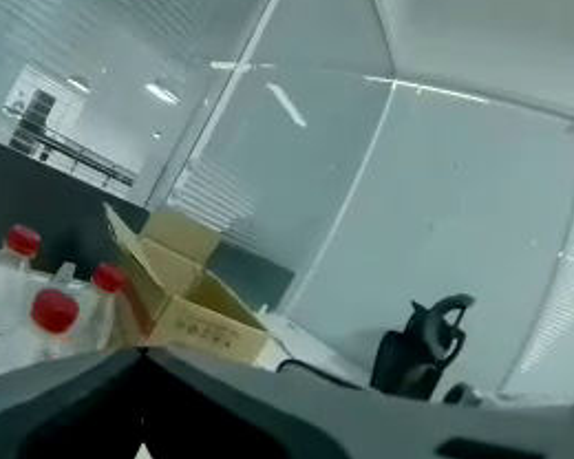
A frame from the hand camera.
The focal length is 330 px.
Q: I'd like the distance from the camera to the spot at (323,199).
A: Approx. 71.9 inches.
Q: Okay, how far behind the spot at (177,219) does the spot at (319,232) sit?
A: Approx. 49.7 inches.
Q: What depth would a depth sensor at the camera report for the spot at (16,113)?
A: Approx. 19.1 inches.
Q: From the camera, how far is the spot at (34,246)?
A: Approx. 9.7 inches.
